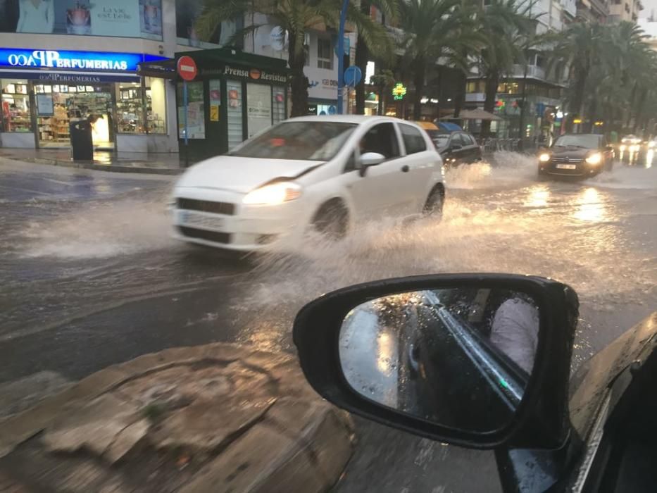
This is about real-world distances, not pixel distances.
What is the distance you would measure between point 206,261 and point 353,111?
27800 millimetres

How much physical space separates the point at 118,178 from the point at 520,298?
14.9 meters

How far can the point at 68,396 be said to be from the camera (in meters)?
3.08

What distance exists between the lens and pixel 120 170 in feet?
54.7

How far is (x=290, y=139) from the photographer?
6.96 metres

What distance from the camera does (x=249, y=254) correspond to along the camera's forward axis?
625 cm

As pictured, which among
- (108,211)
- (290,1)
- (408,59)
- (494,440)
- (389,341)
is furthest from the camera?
(408,59)

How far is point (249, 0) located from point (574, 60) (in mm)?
32418

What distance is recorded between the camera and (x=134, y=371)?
3.35m

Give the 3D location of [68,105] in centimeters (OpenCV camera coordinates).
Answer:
(-1088, -588, 2356)

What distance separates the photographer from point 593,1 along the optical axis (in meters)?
74.6

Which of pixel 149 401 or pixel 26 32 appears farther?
pixel 26 32

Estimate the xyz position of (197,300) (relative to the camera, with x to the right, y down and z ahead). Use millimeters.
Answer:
(-1172, 482, 5035)

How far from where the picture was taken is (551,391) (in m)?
1.26

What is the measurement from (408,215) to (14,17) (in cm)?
2072

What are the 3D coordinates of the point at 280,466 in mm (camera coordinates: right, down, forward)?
(-212, 974, 2492)

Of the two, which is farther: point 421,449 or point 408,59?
point 408,59

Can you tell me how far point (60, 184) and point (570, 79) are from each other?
50503 mm

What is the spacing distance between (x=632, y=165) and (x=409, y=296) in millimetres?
30107

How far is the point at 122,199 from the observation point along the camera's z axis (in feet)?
36.0

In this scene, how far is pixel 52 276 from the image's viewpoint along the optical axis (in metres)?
5.70

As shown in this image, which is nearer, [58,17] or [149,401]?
[149,401]

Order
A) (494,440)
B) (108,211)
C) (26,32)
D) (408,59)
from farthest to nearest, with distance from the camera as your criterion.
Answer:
(408,59) → (26,32) → (108,211) → (494,440)
